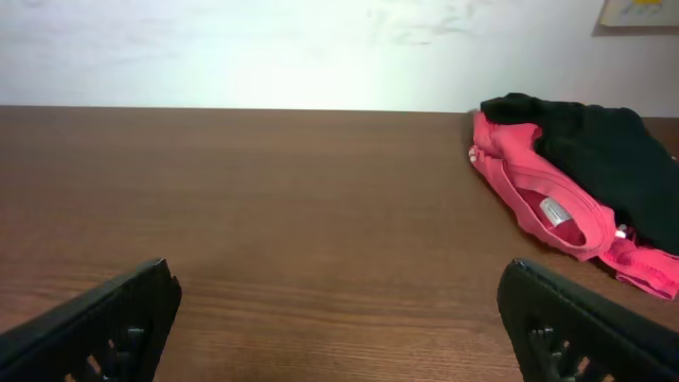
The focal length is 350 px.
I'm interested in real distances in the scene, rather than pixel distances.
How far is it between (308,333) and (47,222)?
1.065ft

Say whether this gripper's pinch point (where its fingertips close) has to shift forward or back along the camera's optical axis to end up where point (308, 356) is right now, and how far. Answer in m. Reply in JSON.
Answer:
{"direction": "forward", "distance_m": 0.156}

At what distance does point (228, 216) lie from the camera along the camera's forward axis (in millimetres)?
381

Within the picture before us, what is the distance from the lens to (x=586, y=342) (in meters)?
0.07

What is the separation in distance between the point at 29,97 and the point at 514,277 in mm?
853

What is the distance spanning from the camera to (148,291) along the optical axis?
79mm

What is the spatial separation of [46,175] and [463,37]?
2.051 feet

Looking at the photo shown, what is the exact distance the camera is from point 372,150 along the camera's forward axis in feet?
1.64

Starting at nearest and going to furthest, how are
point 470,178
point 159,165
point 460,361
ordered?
point 460,361, point 470,178, point 159,165

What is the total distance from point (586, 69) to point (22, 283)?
776mm

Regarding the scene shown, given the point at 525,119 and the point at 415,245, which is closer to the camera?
the point at 415,245

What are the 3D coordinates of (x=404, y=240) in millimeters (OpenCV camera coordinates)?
(69, 51, 348)

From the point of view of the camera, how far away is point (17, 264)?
0.33m

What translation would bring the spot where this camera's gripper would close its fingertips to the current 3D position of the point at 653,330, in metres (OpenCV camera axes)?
(0.060, -0.008, -0.030)

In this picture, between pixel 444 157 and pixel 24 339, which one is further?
pixel 444 157

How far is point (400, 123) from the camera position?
1.864ft

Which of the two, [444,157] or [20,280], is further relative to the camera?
[444,157]

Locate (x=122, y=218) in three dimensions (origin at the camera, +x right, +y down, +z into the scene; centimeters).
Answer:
(-23.8, 3.1, 38.1)

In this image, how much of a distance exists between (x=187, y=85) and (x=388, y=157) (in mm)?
386

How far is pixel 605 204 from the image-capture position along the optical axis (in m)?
0.31

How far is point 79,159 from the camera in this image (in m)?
0.48

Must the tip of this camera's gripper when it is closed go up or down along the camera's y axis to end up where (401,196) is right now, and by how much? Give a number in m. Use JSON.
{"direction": "up", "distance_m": 0.027}

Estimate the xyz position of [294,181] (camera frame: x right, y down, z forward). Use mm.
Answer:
(-53, -10, 435)

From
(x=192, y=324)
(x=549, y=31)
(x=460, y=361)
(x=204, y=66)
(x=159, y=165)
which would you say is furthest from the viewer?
(x=204, y=66)

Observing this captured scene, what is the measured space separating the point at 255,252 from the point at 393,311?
0.14 metres

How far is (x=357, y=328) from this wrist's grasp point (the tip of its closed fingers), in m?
0.19

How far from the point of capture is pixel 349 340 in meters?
0.26
